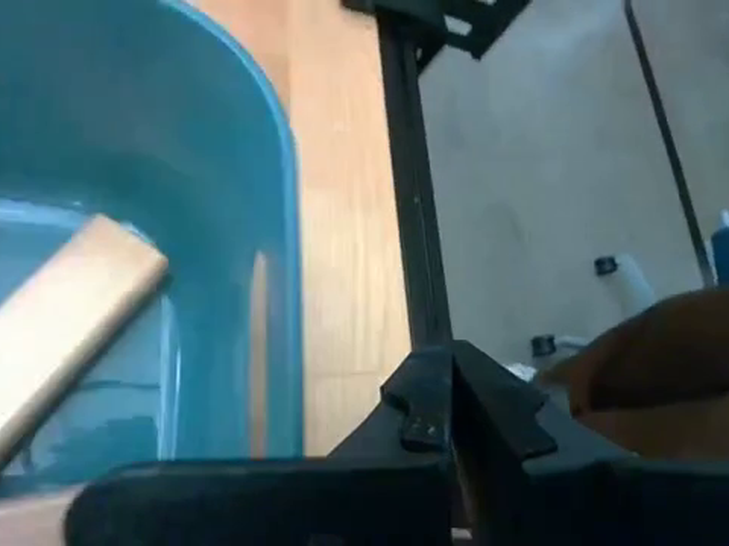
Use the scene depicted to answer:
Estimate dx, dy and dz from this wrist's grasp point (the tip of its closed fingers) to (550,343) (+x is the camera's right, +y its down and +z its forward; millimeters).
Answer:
(451, 158, 1096)

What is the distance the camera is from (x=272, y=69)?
0.683ft

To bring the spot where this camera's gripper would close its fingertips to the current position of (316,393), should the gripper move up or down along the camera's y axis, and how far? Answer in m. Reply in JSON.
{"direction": "down", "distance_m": 0.022}

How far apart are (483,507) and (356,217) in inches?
5.67

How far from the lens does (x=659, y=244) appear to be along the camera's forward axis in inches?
60.17

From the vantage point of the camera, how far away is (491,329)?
118.9cm

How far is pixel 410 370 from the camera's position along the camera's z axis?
87 mm

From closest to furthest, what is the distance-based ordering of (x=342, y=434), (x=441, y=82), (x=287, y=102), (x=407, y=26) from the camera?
(x=342, y=434)
(x=287, y=102)
(x=407, y=26)
(x=441, y=82)

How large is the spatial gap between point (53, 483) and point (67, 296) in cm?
5.3

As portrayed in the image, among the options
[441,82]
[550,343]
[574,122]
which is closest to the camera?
[550,343]

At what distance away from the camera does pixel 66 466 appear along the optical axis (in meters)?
0.146

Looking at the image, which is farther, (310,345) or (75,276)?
(310,345)

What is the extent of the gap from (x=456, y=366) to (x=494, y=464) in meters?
0.024

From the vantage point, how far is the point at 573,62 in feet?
5.447

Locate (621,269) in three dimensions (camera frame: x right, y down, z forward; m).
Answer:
(0.760, -0.011, 1.392)

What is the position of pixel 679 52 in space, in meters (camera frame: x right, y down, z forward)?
(1.300, -0.913, 1.923)

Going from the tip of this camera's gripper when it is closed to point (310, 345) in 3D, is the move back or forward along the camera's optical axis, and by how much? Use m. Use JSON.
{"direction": "forward", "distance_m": 0.069}

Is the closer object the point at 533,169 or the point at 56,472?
the point at 56,472

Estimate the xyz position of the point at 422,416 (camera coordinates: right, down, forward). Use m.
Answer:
(0.008, 0.020, 0.069)

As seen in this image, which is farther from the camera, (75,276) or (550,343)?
(550,343)

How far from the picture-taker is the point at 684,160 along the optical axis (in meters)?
1.689

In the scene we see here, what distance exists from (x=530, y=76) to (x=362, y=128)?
1543 millimetres

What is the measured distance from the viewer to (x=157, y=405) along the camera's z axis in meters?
0.158

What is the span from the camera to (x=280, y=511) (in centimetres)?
3.6

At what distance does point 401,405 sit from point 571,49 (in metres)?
1.944

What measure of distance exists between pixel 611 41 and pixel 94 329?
2143 millimetres

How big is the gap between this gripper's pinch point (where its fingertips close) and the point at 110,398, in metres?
0.109
